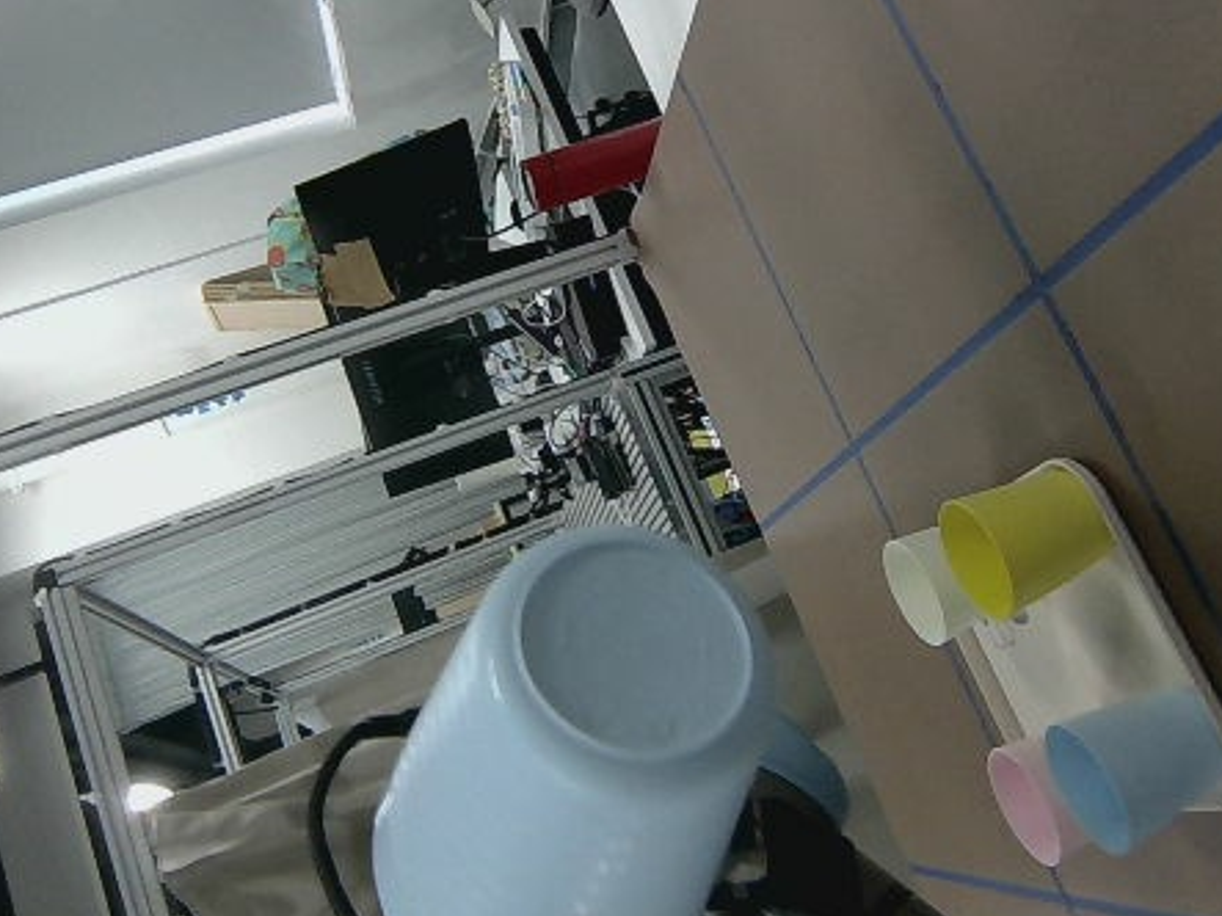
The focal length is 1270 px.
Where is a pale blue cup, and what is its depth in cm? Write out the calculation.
Pixel: (1132, 762)
Edge pixels: (1064, 801), (1215, 726)
Size in pixels = sqrt((1215 - 1064)^2 + (801 - 726)^2) = 169 px
True size: about 10.1 cm
Distance from the camera = focal length * true size / size in pixels = 1270 * 10.1 / 169 = 75.9 cm
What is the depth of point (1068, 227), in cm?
71.2
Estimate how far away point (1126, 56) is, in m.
0.619
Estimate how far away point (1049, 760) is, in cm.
77.9
